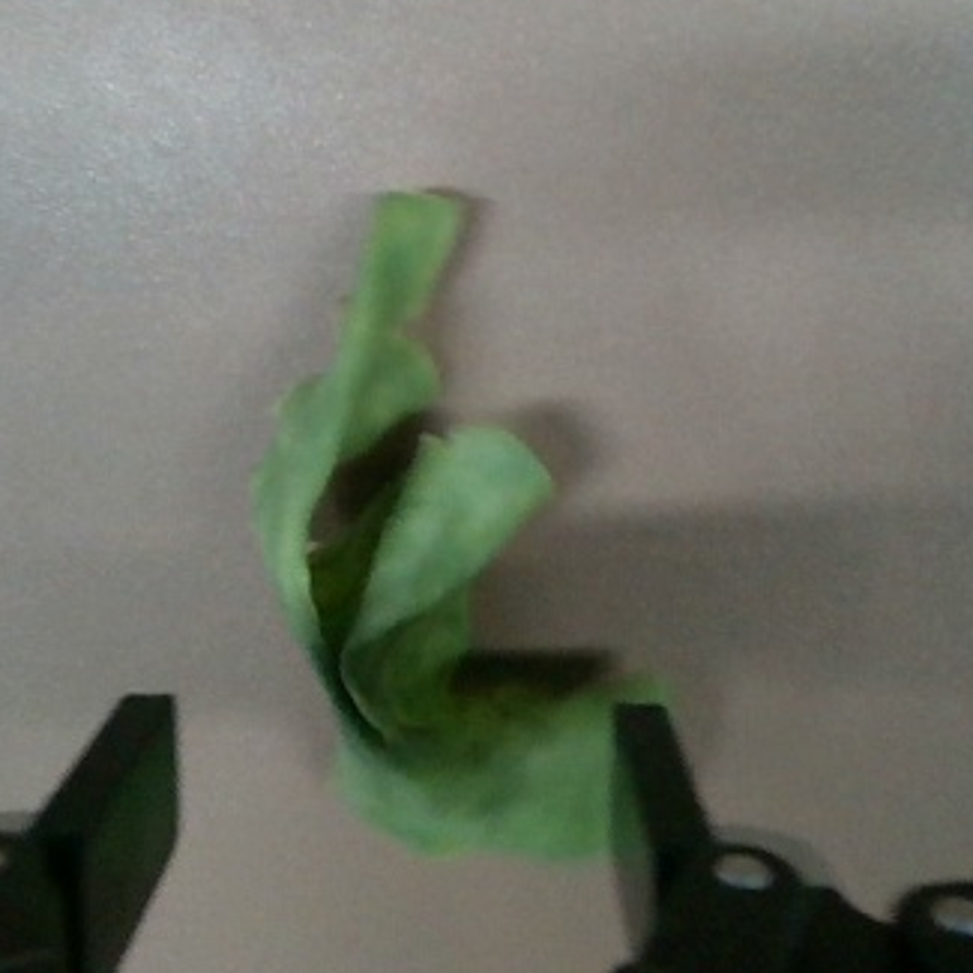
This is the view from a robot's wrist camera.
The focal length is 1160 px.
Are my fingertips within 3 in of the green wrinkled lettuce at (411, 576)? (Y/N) Y
